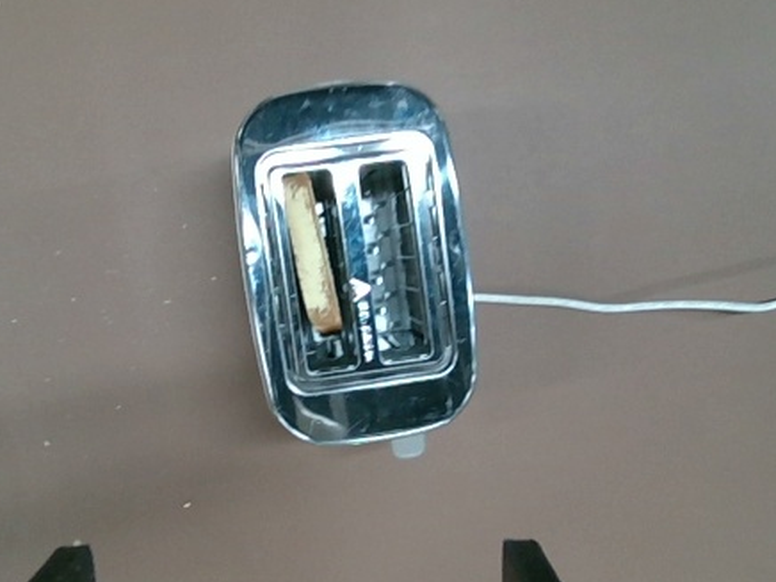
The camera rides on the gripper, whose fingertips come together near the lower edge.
(1) Gripper-to-toaster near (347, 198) alignment offset, please. Answer in cm.
Solution: right 1cm, up 9cm
(2) The toaster: how far in front of the fingers, along the direction the hand points? Answer in cm.
Solution: 32cm
